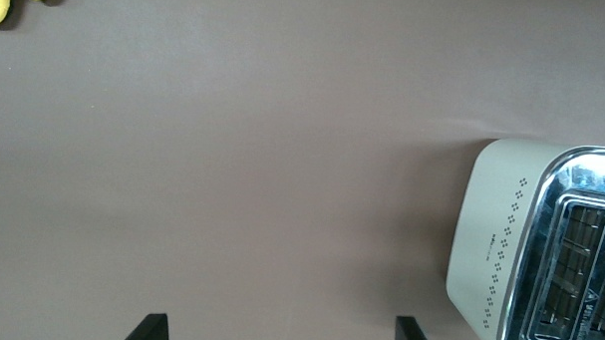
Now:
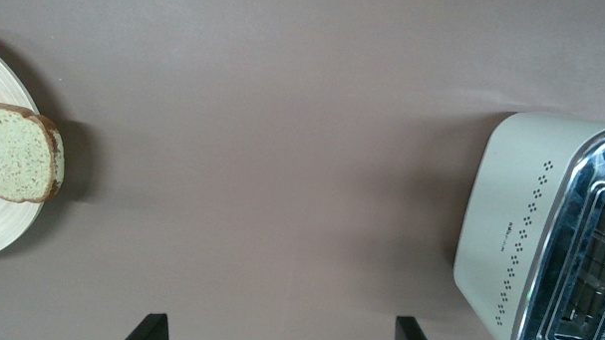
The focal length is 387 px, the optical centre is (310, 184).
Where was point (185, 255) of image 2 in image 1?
[198, 268]
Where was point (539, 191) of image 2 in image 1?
[516, 205]
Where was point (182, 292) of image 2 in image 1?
[193, 304]
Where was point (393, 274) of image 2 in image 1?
[390, 287]
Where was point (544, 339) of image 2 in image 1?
[526, 338]
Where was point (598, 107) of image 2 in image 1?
[571, 134]
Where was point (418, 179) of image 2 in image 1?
[412, 199]
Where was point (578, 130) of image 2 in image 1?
[549, 151]
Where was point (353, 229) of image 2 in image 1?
[353, 245]
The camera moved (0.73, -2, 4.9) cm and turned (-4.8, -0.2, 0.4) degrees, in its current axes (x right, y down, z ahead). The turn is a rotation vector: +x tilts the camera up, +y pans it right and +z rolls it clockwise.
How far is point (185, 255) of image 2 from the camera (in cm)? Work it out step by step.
In image 1: (198, 268)
Lens distortion: small
Corrected for the turn = (198, 268) rotated by (4.8, 0.2, -0.4) degrees = (202, 235)
Shift in y = 235 - 255 = -20 px
Pixels from centre = 235 - 184 = 51 px
Depth = (focal length · move down - pixels from centre · move ahead) / shift = (387 · (-2) - 51 · 4.9) / (-20) = (-774 - 249.9) / (-20) = -1023.9 / (-20) = 51.2 cm
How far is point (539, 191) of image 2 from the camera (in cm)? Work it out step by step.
In image 1: (516, 205)
Lens distortion: small
Corrected for the turn = (516, 205) rotated by (4.8, 0.2, -0.4) degrees = (518, 171)
Shift in x = 518 - 539 = -21 px
Pixels from centre = 518 - 310 = 208 px
Depth = (focal length · move right - pixels from centre · move ahead) / shift = (387 · 0.73 - 208 · 4.9) / (-21) = (282.51 - 1019.2) / (-21) = -736.69 / (-21) = 35.1 cm
